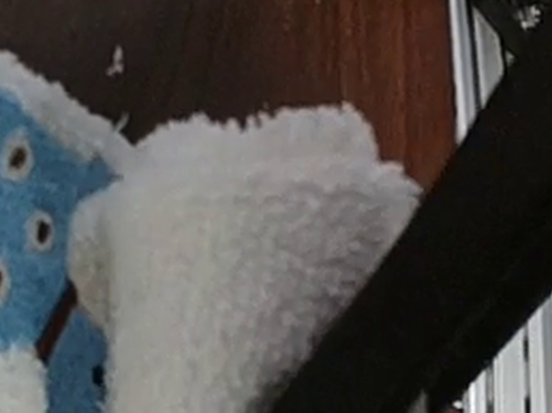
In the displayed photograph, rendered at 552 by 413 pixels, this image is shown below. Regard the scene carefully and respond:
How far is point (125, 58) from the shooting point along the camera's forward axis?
117mm

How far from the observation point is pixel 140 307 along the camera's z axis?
0.245 ft

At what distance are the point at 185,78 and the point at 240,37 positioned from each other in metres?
0.021

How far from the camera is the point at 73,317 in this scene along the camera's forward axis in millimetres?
81

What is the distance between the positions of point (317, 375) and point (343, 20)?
0.130 m

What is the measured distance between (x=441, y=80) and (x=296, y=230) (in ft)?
0.532

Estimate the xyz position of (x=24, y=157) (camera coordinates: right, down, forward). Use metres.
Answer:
(-0.029, -0.006, 0.079)

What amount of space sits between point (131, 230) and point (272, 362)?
0.021 metres

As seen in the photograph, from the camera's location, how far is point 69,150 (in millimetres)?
85

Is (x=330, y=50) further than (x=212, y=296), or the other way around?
(x=330, y=50)

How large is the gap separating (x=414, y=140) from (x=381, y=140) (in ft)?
0.062

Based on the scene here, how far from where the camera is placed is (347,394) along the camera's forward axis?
2.66 inches

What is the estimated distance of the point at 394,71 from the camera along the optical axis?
7.73 inches

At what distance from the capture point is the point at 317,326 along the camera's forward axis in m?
0.074

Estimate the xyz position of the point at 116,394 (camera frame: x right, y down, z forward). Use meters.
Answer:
(-0.018, 0.020, 0.075)

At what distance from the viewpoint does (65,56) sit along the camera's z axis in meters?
0.108

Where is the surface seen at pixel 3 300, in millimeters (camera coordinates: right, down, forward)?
(-30, 10, 74)

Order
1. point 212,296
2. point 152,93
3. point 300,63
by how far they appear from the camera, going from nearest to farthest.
1. point 212,296
2. point 152,93
3. point 300,63

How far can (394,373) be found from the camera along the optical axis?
0.215 ft

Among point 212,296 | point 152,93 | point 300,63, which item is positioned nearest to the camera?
point 212,296

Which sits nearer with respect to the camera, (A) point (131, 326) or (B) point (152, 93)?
(A) point (131, 326)

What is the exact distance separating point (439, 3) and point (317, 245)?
19.1cm
